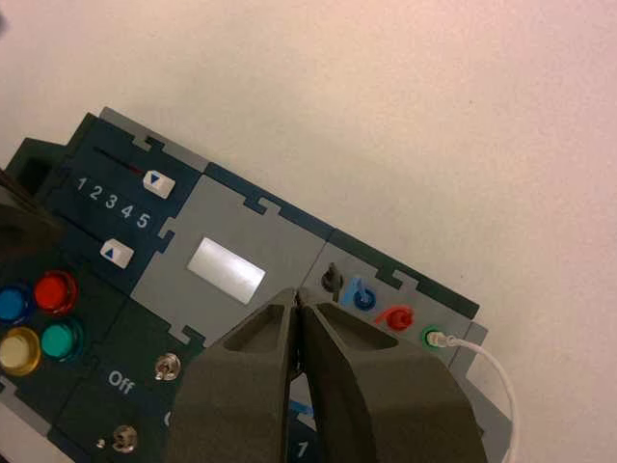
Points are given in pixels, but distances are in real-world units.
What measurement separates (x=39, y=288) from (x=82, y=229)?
0.050 m

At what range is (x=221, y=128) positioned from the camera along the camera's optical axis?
0.380 meters

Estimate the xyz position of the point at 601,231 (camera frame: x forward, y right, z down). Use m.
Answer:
(0.336, 0.225, 0.000)

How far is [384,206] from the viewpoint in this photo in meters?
0.353

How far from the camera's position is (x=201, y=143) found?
37.8 centimetres

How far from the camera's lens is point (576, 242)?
0.336m

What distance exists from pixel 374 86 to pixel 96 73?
0.919 feet

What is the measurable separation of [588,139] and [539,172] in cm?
4.7

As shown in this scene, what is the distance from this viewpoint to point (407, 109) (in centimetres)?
36.7

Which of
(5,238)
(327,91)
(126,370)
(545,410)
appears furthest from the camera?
(327,91)

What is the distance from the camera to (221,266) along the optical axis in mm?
267

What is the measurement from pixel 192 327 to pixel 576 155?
12.90 inches

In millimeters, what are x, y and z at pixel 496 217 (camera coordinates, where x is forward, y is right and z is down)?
(344, 150, -11)

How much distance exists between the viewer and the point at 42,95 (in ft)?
1.330

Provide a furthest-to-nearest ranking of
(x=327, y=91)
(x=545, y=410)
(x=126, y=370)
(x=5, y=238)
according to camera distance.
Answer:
(x=327, y=91)
(x=545, y=410)
(x=126, y=370)
(x=5, y=238)

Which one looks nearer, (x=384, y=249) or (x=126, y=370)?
(x=126, y=370)

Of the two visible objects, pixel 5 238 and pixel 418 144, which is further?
pixel 418 144

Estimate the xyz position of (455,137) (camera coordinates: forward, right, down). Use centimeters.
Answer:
(35.9, 12.3, -8.0)

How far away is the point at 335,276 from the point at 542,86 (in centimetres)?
25.6

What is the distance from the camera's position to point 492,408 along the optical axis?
0.793ft

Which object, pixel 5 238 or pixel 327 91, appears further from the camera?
pixel 327 91

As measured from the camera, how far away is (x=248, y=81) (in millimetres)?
386

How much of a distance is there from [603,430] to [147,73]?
487 mm
